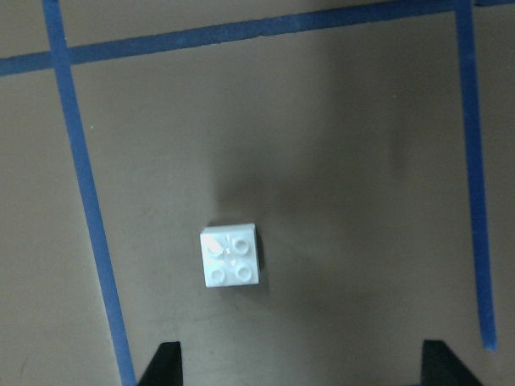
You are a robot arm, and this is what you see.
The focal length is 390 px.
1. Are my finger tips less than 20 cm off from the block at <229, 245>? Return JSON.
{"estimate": true}
